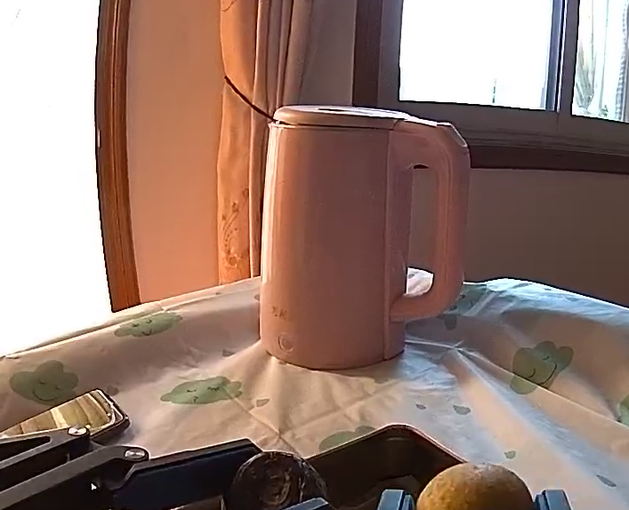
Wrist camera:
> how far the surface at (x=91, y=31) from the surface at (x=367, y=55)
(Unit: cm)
60.1 centimetres
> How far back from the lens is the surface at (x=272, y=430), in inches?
14.5 inches
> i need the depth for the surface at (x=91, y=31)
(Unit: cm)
101.4 centimetres
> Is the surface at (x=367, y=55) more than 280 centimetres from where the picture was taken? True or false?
false
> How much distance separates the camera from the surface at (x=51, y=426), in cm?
38.5 centimetres
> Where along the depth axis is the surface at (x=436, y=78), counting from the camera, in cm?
130.6 centimetres
